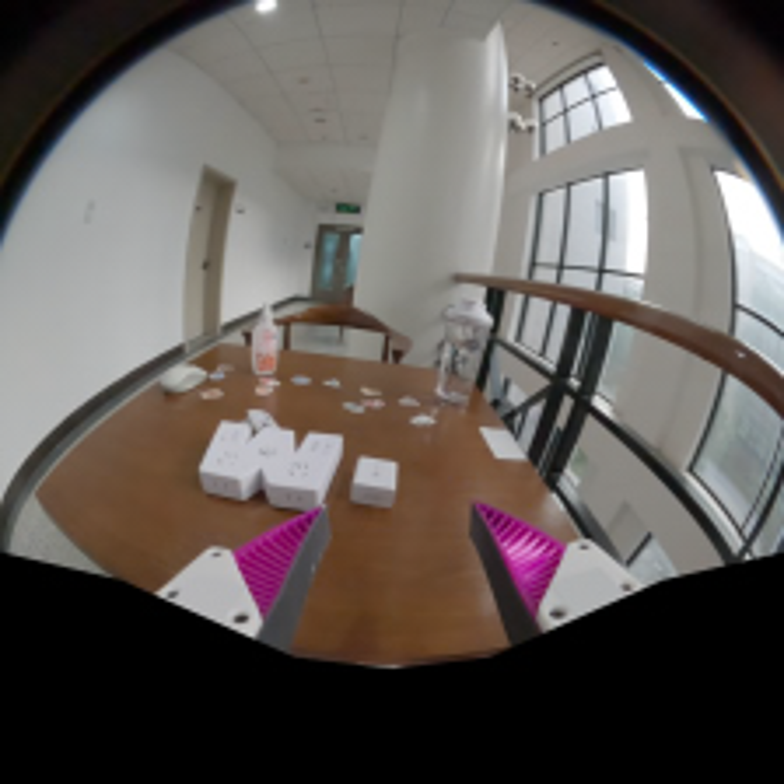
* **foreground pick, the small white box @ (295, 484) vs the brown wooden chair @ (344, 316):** the small white box
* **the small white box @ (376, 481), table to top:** 1 inch
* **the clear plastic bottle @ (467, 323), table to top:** 8 inches
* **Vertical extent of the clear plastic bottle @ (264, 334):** 5 inches
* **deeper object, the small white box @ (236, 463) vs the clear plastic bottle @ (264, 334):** the clear plastic bottle
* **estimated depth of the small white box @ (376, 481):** 12 inches
